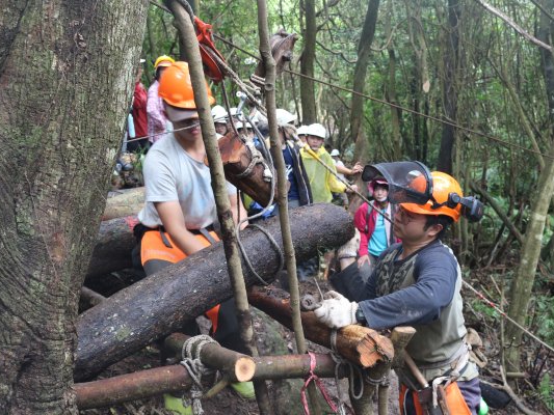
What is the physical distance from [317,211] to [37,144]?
2.75 meters

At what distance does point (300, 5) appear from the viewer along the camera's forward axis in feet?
39.6

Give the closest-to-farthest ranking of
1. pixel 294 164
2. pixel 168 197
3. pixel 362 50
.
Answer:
1. pixel 168 197
2. pixel 294 164
3. pixel 362 50

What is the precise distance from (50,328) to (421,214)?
1919 mm

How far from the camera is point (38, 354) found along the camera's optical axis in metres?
1.96

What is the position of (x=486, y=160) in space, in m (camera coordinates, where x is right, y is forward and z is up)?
(3.23, 9.85, 0.73)

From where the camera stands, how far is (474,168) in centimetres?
1049

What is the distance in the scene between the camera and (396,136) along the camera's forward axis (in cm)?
1206

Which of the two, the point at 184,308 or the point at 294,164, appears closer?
the point at 184,308

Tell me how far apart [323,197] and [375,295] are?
3.80 meters

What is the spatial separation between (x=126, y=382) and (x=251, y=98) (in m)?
1.24

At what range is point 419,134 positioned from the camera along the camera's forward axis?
40.3 feet

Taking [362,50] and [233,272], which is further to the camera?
[362,50]

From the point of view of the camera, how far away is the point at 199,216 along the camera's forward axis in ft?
13.6

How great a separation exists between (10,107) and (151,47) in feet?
33.9

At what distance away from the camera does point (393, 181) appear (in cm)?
327

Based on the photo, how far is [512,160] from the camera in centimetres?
954

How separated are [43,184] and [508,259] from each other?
9363 mm

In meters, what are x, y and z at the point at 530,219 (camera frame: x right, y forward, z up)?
(2.20, 5.55, -0.10)

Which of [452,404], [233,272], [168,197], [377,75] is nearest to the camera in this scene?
[233,272]

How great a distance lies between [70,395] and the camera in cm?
208

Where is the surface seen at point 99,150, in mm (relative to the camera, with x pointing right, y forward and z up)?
(-553, 2013, 176)

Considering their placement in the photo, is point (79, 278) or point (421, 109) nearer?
point (79, 278)
